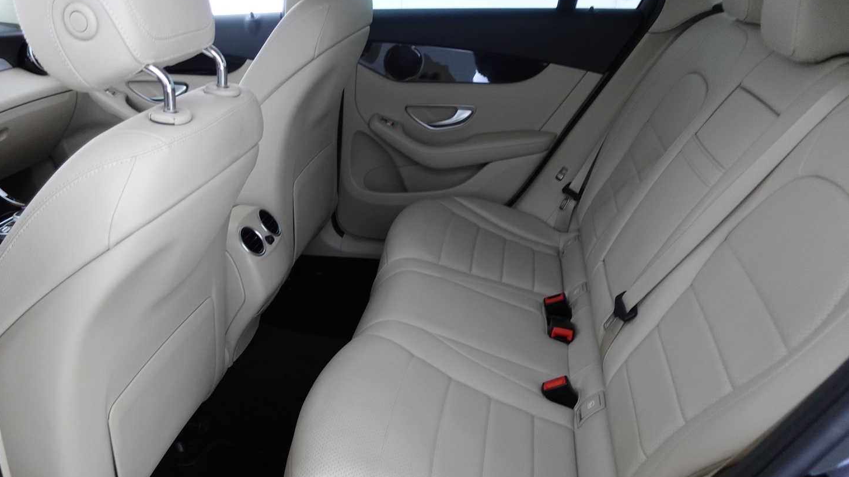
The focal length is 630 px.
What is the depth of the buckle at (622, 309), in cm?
119.5
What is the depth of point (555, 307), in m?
1.433
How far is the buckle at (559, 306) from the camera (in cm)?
144.7
